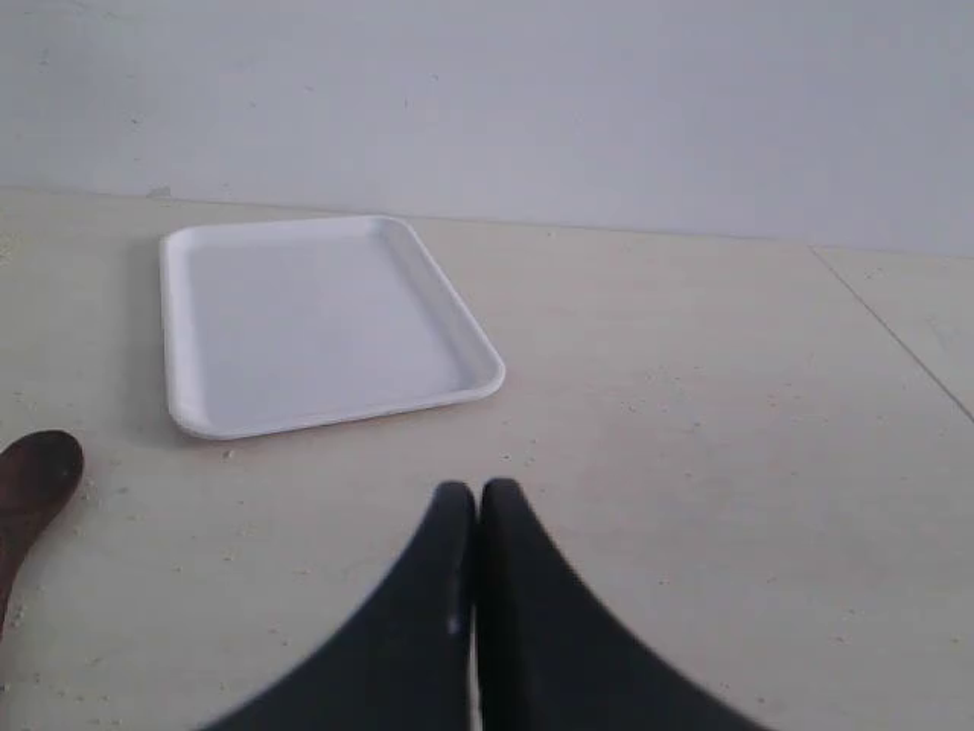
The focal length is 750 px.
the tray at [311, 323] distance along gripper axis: 15.1 inches
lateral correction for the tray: left
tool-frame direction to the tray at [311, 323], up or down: down
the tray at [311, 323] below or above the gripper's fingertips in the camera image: above
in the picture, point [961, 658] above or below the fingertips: below
